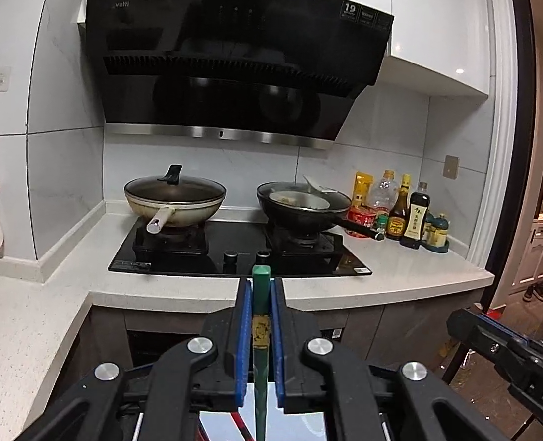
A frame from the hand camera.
How far does the camera sit from the spot at (465, 285) (inches)?
Answer: 35.1
In the actual world, the spot at (55, 60) is how far from the spot at (220, 23) (inches)?
Answer: 17.8
What's the spatial distance between the spot at (297, 163) and the spot at (303, 136) (inches)?
Answer: 5.5
From where this photo was taken, how far away is the spot at (122, 263) (inches)?
Answer: 29.7
What's the camera depth reading for the spot at (220, 23) (inches)?
Answer: 27.1
which is nearer, the spot at (55, 60) or the spot at (303, 136)
Answer: spot at (55, 60)
